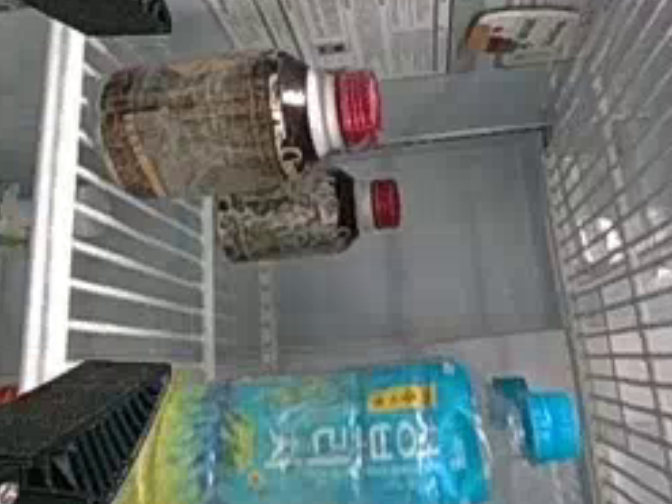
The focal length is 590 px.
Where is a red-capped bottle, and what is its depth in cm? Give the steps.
Position in the image: (295, 219)
Endpoints: (215, 224), (399, 202)
Span in pixels = √((399 - 215)² + (224 - 202)²) = 185 px
Actual span ≈ 13.0 cm
Distance from the camera = focal length · actual span / span in pixels = 590 · 13.0 / 185 = 41.5 cm
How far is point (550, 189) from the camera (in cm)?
56.0
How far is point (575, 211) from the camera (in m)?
0.49
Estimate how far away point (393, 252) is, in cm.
57.5
